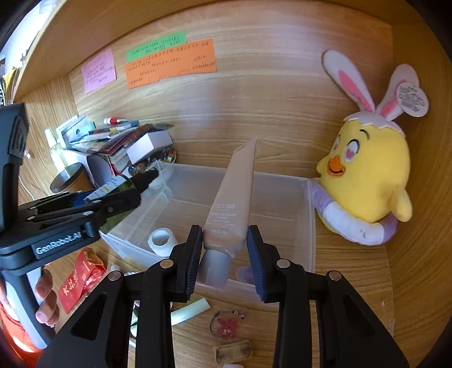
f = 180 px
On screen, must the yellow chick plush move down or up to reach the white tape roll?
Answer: down
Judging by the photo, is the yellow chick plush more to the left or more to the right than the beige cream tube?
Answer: right
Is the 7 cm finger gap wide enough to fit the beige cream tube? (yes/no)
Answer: yes
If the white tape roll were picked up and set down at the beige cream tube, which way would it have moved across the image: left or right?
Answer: right
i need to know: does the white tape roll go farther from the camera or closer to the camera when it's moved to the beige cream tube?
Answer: closer
